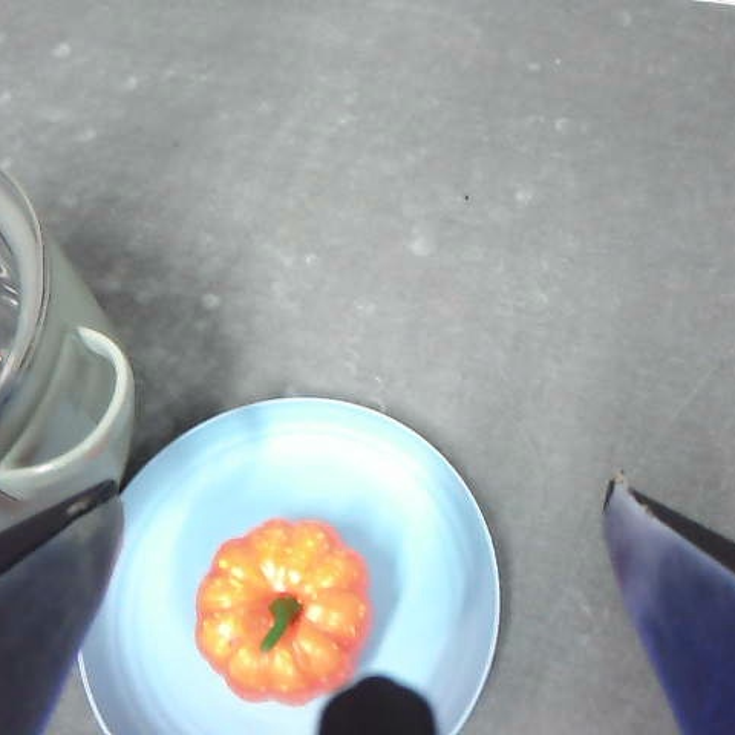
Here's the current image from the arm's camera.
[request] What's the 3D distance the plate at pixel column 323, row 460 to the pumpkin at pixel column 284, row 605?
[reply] About 10.7 cm.
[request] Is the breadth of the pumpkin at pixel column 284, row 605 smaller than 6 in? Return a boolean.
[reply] True
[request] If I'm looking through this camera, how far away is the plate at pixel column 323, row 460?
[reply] About 38.6 cm.
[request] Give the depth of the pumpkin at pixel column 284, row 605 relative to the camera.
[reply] About 29.1 cm.
